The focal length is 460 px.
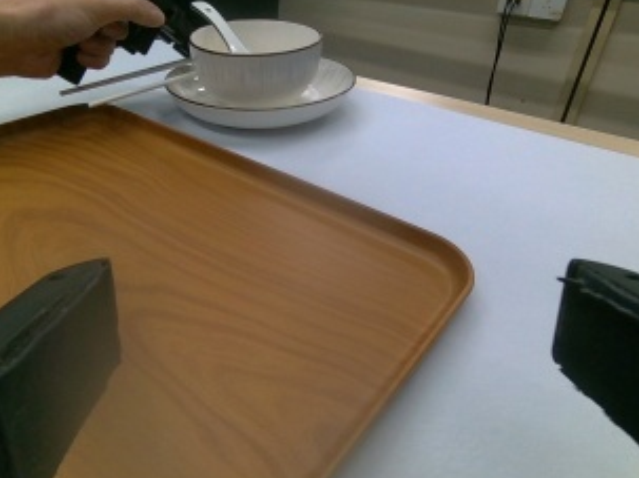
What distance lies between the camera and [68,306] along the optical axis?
0.069 m

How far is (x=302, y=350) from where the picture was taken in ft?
0.668

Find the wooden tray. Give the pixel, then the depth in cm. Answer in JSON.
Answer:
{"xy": [165, 234], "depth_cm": 26.7}

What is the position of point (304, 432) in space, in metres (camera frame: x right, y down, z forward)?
(-0.006, 0.073, 0.172)

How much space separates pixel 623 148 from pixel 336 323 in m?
0.385

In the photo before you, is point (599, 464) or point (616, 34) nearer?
point (599, 464)

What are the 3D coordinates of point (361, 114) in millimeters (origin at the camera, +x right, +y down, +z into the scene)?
(40, -118, 439)

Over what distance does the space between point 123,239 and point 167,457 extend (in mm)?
141

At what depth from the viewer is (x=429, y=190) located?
0.330 meters

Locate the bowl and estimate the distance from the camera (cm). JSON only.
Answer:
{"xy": [256, 55], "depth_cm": 35.1}

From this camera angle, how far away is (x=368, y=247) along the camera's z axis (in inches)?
10.48

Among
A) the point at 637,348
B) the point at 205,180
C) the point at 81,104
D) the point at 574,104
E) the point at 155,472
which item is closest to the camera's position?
the point at 637,348

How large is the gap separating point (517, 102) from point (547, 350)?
1468 mm

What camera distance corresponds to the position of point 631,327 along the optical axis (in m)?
0.075

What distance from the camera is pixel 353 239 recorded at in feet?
0.891

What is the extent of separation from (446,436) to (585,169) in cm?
27.5

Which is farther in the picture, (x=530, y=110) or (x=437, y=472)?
(x=530, y=110)

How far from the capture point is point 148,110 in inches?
17.05

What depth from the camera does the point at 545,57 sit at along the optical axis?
139.7cm
